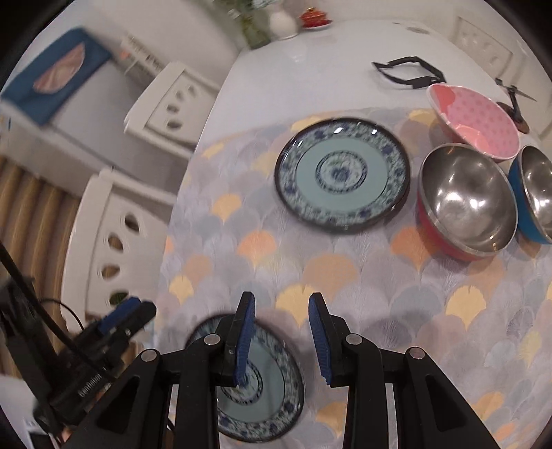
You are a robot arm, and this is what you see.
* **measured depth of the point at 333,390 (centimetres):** 19
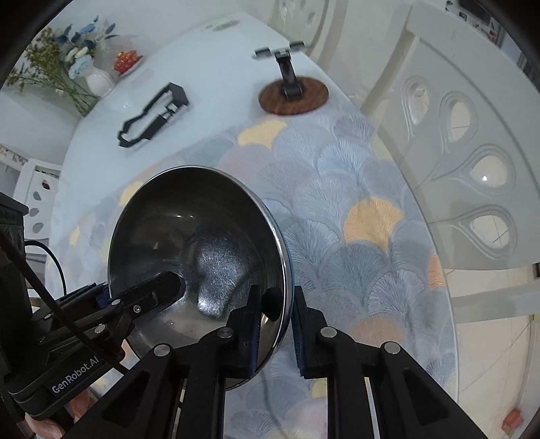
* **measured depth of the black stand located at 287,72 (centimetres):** 19
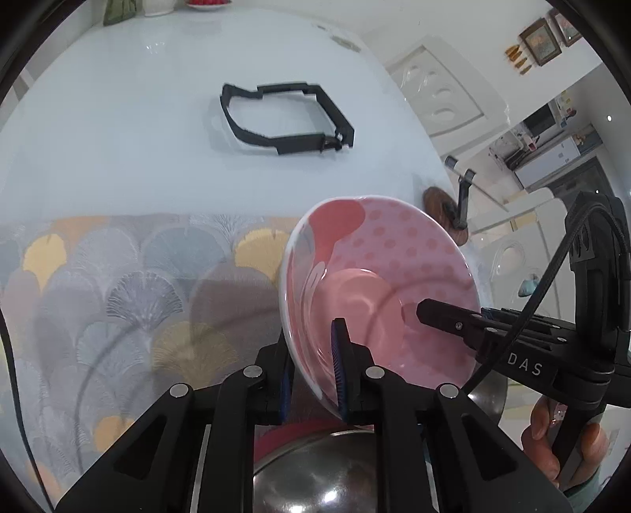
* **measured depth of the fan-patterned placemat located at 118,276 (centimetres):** 12
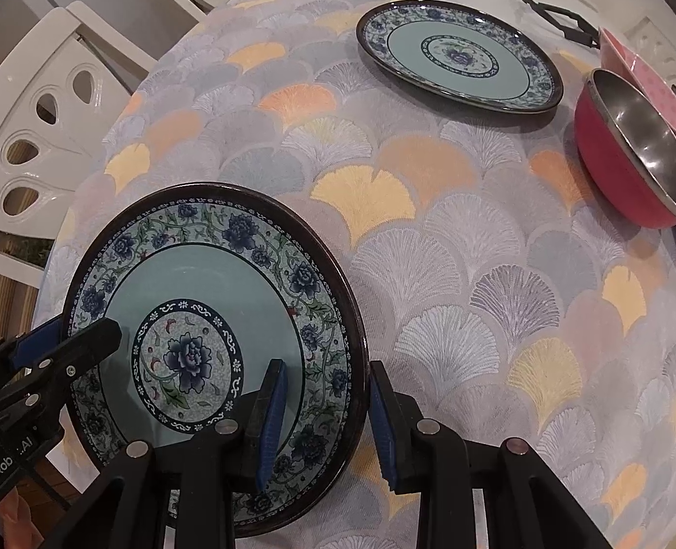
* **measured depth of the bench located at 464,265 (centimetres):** 15
